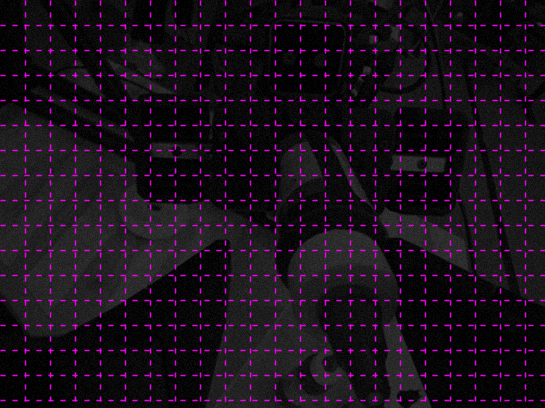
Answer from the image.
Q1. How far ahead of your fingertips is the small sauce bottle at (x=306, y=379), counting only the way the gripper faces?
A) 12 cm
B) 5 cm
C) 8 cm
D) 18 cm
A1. D) 18 cm

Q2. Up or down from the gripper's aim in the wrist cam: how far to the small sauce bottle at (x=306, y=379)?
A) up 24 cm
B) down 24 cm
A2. B) down 24 cm

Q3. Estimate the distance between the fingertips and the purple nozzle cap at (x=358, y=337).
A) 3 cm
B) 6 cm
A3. A) 3 cm

